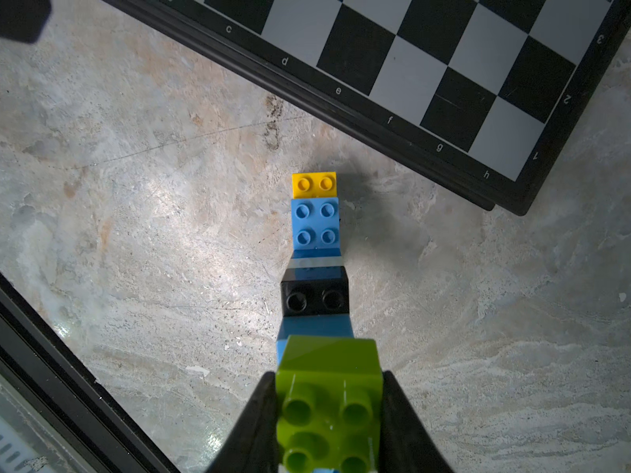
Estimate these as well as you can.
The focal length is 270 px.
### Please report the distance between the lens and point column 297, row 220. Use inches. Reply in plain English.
From the lens, point column 297, row 220 is about 6.8 in away.

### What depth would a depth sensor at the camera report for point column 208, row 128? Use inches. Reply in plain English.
The camera's distance to point column 208, row 128 comes out to 8.6 in.

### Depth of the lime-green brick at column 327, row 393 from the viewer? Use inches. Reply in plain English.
Relative to the camera, the lime-green brick at column 327, row 393 sits at a depth of 3.2 in.

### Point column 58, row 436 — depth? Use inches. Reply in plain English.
Along the camera's viewing axis, point column 58, row 436 is 10.8 in out.

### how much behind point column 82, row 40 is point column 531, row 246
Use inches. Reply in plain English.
The extra depth of point column 531, row 246 over point column 82, row 40 is 1.4 in.

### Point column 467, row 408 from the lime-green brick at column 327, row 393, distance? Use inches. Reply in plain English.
Measured in 3D, the distance from point column 467, row 408 to the lime-green brick at column 327, row 393 is 11.1 in.

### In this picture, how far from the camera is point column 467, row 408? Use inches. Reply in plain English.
Point column 467, row 408 is at a depth of 10.9 in.

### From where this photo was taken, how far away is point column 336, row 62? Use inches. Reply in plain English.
The camera sees point column 336, row 62 at a depth of 7.6 in.

